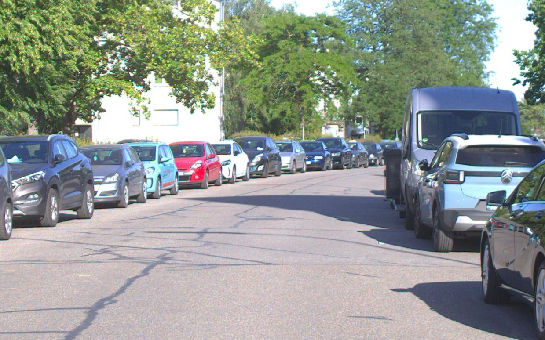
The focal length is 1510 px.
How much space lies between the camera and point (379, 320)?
12511 millimetres

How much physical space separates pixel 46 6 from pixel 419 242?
114ft

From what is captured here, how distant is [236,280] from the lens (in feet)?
52.0

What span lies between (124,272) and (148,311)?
12.2 ft

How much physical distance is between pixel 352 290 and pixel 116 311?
9.86ft

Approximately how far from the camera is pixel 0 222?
71.2 ft

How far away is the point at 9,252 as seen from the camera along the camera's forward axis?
20.1m

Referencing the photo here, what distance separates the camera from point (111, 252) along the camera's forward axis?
1951 centimetres

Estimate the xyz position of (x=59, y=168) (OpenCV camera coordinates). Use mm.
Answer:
(-3729, -21, 26266)

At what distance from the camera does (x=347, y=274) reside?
54.8 ft

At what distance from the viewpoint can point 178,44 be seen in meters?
65.7

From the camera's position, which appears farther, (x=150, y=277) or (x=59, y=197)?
(x=59, y=197)

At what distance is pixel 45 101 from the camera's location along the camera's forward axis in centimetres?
5699

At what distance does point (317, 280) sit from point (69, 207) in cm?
1143

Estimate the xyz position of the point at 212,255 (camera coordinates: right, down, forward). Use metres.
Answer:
(-0.76, 1.08, 19.01)

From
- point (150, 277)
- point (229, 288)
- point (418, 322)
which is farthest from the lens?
point (150, 277)

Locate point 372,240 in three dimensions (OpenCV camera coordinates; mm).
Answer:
(1454, 1018, 21923)

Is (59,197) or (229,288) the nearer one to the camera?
(229,288)

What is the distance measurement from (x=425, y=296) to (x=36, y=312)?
12.7 feet

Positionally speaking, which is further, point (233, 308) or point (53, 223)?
point (53, 223)

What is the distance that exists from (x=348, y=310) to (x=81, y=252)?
23.4ft

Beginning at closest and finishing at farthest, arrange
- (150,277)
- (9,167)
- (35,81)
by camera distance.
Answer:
(150,277) → (9,167) → (35,81)

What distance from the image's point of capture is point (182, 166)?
40.6 metres
